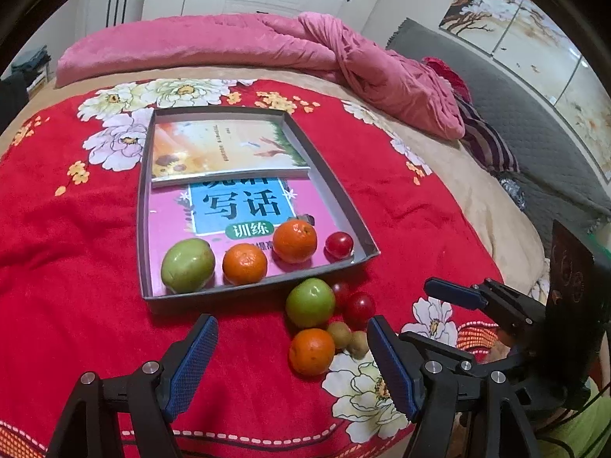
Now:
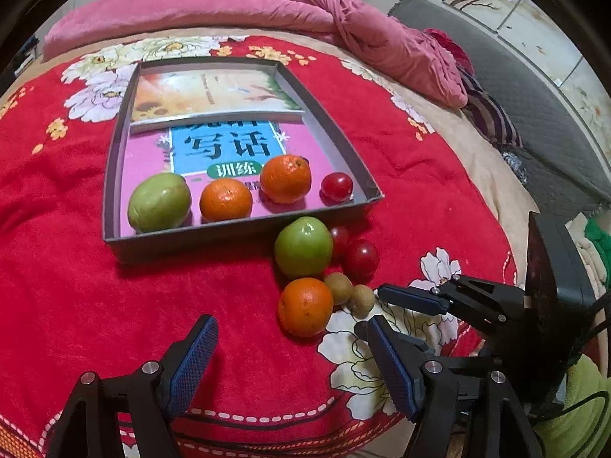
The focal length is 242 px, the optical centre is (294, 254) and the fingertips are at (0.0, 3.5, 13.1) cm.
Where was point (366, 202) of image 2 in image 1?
[364, 260]
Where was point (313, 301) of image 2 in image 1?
[318, 348]
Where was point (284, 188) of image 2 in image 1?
[294, 251]
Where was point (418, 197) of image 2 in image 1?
[414, 245]
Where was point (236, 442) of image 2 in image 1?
out of view
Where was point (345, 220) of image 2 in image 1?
[346, 275]
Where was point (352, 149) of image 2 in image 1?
[353, 207]
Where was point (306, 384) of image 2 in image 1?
[312, 413]
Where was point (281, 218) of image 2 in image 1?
[292, 280]
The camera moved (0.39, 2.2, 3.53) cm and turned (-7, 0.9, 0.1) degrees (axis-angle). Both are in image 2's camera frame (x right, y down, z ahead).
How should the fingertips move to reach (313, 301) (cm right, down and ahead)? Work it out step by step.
In image 1: (318, 348)
Lens distortion: too large to triangulate
Depth by eye: about 15.3 cm
Right of the camera = (x - centre x) * depth / focal length = (313 - 294) * 15.3 / 242 = 1.2 cm
Down from the camera = (y - centre y) * depth / focal length = (301 - 254) * 15.3 / 242 = 3.0 cm
Offset = (right, down, depth) - fingertips = (1.2, 3.0, 15.3) - (0.0, 3.5, 13.1) = (1.2, -0.5, 2.2) cm
Would the fingertips close on that exact spot? no
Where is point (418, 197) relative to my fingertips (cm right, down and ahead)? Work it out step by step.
In image 1: (414, 245)
Lens distortion: too large to triangulate
Depth by eye: about 28.2 cm
Right of the camera: about 16.3 cm
Down from the camera: about -7.5 cm
Offset = (right, down, depth) - fingertips = (16.3, -7.5, 28.2) - (0.0, 3.5, 13.1) = (16.3, -11.0, 15.1) cm
Would the fingertips close on that exact spot? no
